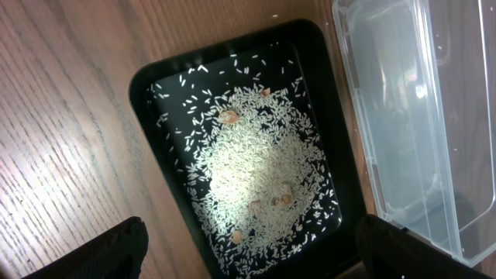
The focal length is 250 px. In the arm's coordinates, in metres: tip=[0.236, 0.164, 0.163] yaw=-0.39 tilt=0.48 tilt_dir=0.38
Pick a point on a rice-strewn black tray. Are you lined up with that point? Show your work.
Rice-strewn black tray: at (288, 46)
Going straight down, the gripper lands at: (189, 150)
Gap right in the picture ≈ 0.108 m
Gap up in the picture ≈ 0.113 m
Picture right, in the arm's axes = (cos(yaw), sin(yaw)) = (cos(-0.39), sin(-0.39)) = (0.925, -0.380)
Picture up, in the arm's axes = (-sin(yaw), cos(yaw)) = (0.380, 0.925)
Move = gap right × picture right + gap up × picture up = 0.108 × (0.925, -0.380) + 0.113 × (0.380, 0.925) = (0.143, 0.063) m
Goal = tip + move = (0.236, 0.164) + (0.143, 0.063) = (0.379, 0.227) m
Length of the move = √(0.143² + 0.063²) = 0.156 m
Lined up (within 0.02 m)? 0.156 ≥ 0.02, so no
